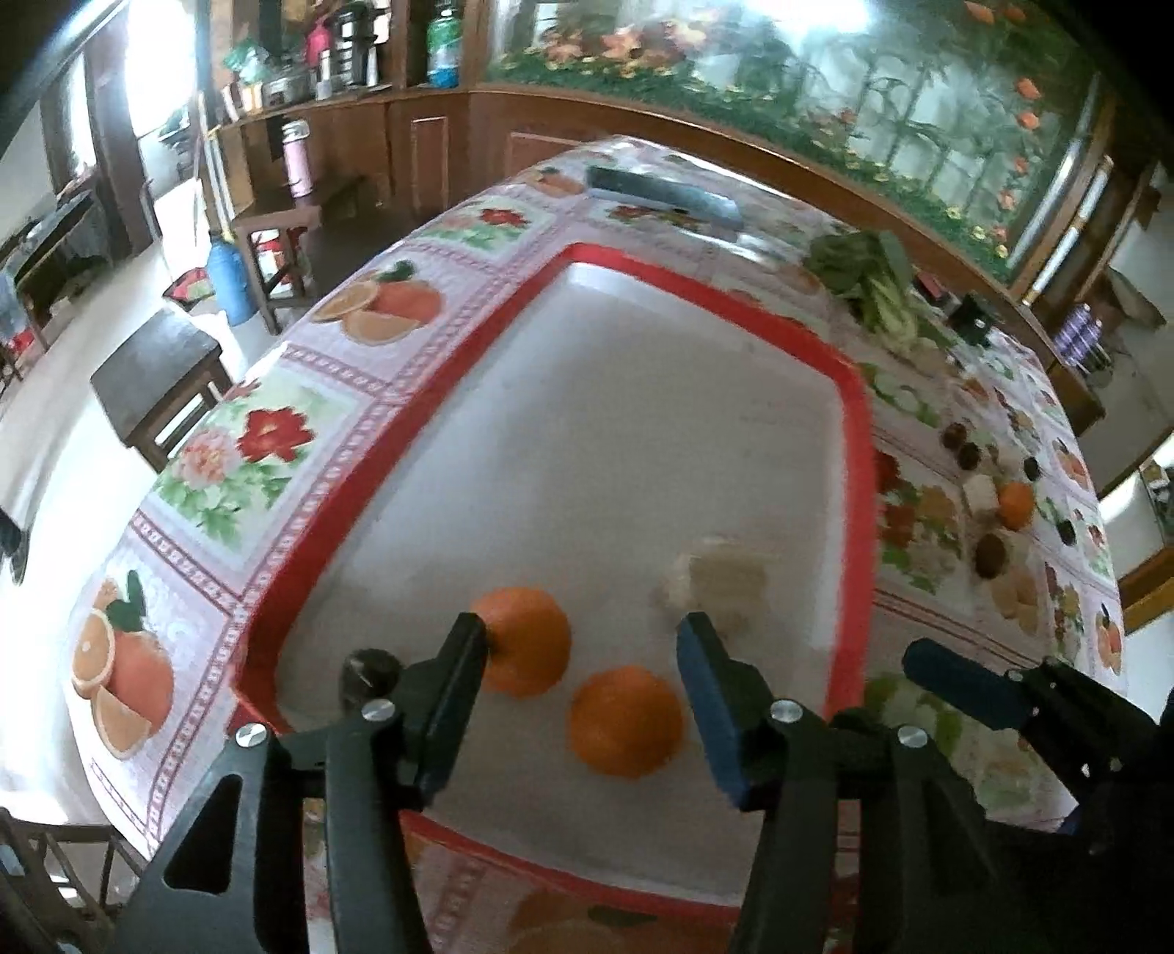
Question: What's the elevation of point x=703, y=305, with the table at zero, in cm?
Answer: It's 1.5 cm up.

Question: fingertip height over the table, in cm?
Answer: I'd estimate 3.2 cm.

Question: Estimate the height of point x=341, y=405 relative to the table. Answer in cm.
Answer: It's 0.0 cm up.

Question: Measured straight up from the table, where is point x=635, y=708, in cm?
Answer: Its height is 3.1 cm.

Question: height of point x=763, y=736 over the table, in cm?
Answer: It's 8.4 cm up.

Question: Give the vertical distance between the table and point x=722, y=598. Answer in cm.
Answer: It's 2.7 cm up.

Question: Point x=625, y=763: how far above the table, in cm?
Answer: Its height is 2.6 cm.

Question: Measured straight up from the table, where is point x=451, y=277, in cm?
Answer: Its height is 0.0 cm.

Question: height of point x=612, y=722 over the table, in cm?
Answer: It's 3.0 cm up.

